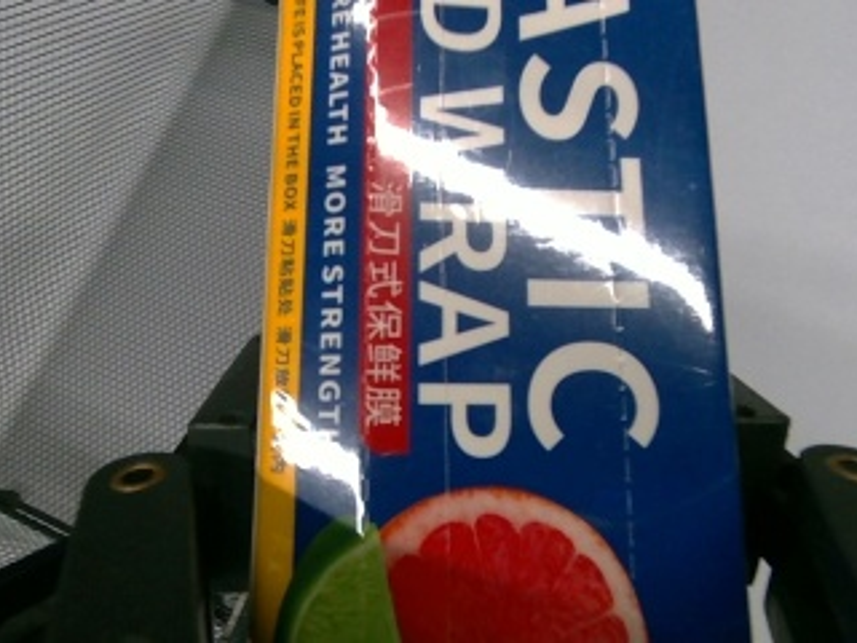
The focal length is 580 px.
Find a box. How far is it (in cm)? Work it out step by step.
Location: (542, 269)
Edges: (263, 321), (721, 321)
Size in the image = 721 − 263 = 458 px
True size ≈ 5.6 cm
Depth = focal length × true size / size in the image = 580 × 5.6 / 458 = 7.1 cm
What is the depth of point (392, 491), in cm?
6.9
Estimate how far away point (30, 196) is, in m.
0.313
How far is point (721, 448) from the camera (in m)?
0.065
